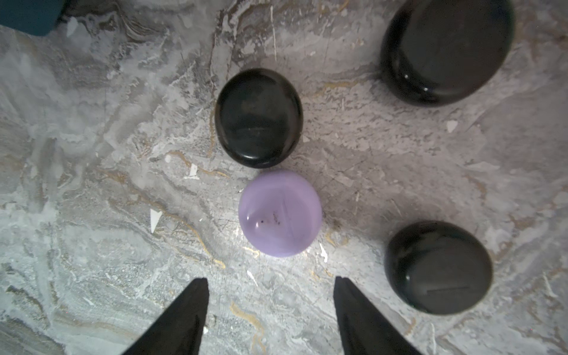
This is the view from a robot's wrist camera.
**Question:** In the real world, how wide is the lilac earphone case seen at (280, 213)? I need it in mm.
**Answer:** My estimate is 49 mm.

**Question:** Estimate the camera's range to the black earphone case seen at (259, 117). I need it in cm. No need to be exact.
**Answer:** 10 cm, roughly.

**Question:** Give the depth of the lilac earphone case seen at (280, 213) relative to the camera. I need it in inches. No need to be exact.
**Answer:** Roughly 4 in from the viewpoint.

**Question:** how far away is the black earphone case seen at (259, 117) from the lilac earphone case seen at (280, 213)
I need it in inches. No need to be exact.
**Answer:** They're about 2 in apart.

